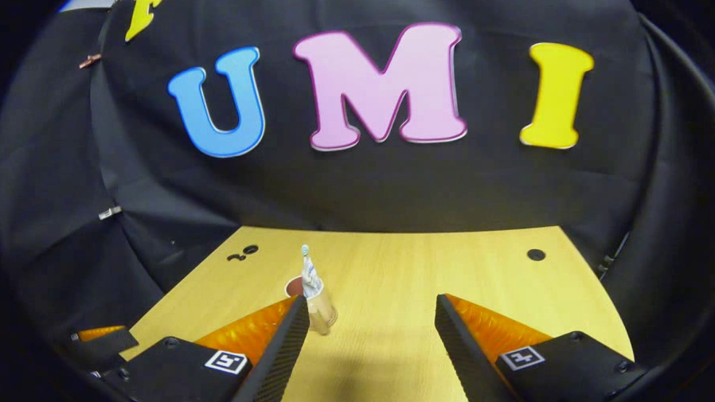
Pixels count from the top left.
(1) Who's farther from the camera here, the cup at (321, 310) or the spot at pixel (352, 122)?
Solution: the spot at pixel (352, 122)
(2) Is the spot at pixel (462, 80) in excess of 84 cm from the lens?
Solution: no
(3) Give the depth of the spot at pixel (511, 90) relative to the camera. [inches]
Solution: 16.6 in
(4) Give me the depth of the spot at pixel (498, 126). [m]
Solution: 0.480 m
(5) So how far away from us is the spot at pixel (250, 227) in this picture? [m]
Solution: 0.889 m
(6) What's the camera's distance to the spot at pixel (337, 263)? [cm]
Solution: 64.7 cm
